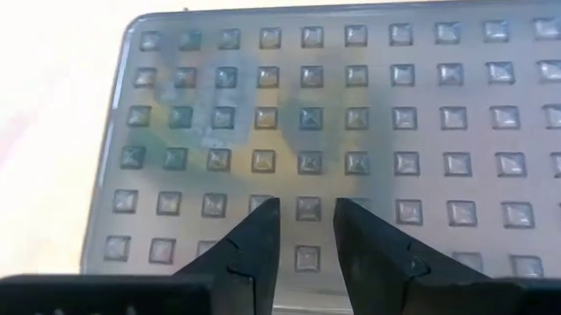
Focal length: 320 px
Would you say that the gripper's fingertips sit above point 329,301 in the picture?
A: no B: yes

B: yes

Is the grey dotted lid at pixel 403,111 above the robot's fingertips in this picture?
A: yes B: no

A: yes

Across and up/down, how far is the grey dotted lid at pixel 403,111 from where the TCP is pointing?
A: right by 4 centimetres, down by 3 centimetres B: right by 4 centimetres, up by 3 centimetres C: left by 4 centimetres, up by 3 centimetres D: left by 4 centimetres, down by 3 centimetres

B: right by 4 centimetres, up by 3 centimetres

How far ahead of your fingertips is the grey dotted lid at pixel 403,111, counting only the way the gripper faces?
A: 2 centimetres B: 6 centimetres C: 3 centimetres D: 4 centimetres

D: 4 centimetres

